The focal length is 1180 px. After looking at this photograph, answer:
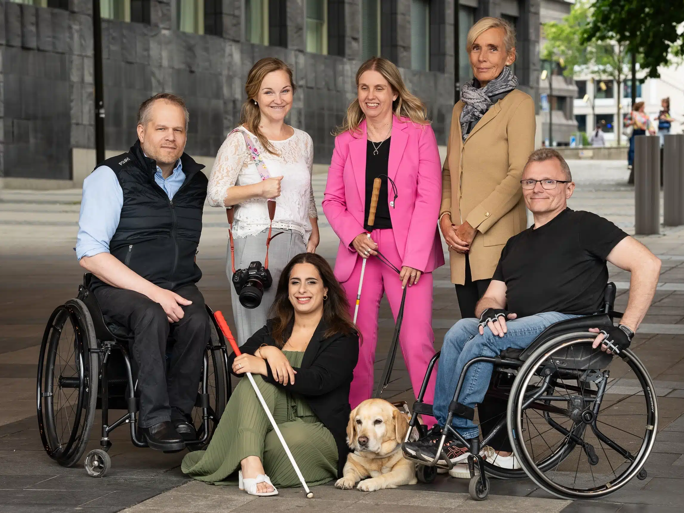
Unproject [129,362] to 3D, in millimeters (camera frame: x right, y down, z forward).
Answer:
(-967, 481, 5363)

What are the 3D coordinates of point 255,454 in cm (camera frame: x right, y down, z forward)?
(-38, 86, 513)

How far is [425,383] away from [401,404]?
0.97 feet

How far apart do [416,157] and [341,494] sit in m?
1.79

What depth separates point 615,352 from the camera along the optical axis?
4.82 m

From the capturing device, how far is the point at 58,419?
6.75 metres

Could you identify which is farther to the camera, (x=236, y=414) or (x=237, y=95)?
(x=237, y=95)

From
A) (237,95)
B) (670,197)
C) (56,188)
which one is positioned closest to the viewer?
(670,197)

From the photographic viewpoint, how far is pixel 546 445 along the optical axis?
5770 millimetres

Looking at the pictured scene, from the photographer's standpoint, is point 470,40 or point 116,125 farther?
point 116,125

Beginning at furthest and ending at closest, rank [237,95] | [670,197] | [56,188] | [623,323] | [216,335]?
1. [237,95]
2. [56,188]
3. [670,197]
4. [216,335]
5. [623,323]

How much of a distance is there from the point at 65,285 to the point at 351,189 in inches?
296

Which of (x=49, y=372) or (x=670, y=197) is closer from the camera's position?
(x=49, y=372)

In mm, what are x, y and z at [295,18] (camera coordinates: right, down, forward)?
(-1466, -7559, 37388)

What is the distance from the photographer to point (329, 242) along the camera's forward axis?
58.2ft

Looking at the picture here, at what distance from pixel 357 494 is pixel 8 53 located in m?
24.5

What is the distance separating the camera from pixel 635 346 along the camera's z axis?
8.76m

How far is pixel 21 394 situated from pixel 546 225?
381 cm

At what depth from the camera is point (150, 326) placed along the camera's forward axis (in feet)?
17.4

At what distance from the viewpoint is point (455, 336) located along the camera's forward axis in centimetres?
516

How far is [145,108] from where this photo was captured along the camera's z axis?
5.69m

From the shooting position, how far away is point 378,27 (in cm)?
4252

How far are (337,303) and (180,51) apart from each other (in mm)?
28635
